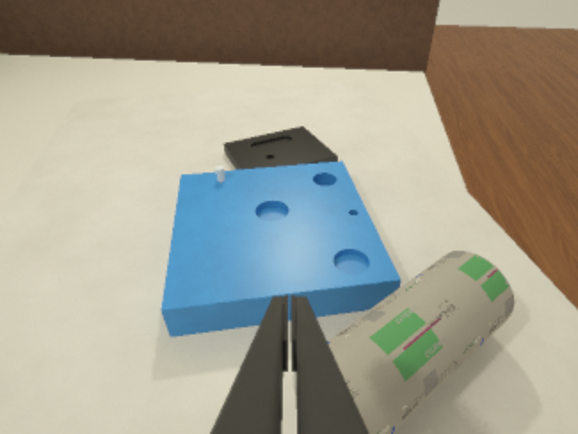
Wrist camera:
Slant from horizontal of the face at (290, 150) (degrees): 3 deg
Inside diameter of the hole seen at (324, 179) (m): 0.02 meters
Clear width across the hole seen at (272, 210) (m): 0.03 meters
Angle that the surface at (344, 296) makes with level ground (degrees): 89 deg
